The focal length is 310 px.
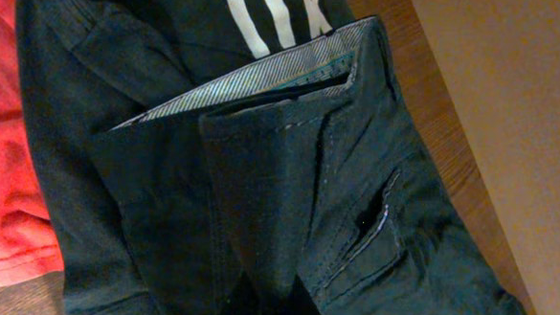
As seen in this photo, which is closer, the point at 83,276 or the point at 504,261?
the point at 83,276

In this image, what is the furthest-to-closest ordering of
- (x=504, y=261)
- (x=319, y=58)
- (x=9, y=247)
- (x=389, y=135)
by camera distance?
1. (x=504, y=261)
2. (x=389, y=135)
3. (x=319, y=58)
4. (x=9, y=247)

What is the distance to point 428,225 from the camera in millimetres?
297

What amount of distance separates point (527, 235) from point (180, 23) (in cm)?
40.3

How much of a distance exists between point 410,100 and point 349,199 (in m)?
0.127

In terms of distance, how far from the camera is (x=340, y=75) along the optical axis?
21.7 centimetres

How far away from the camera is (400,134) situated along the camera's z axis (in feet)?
0.909

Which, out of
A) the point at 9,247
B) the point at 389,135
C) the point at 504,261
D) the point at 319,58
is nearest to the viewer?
the point at 9,247

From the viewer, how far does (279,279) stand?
2.96 inches

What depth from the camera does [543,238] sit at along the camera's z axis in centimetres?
33.6

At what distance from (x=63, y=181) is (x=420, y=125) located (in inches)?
11.72

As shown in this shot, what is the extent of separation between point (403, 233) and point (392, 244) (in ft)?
0.064

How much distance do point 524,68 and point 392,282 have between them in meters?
0.221

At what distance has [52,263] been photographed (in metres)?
0.162

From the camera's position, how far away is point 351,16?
0.853ft

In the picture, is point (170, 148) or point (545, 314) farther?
point (545, 314)

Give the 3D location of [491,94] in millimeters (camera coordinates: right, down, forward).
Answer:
(205, -61, 308)

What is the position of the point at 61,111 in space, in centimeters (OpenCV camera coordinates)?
(-11.6, -2.4, 16.0)

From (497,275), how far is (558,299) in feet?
0.261

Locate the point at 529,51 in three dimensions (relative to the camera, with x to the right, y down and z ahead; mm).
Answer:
(213, -91, 272)

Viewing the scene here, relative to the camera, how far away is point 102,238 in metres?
0.167

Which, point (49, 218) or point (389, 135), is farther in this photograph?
point (389, 135)

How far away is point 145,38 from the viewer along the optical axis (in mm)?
175
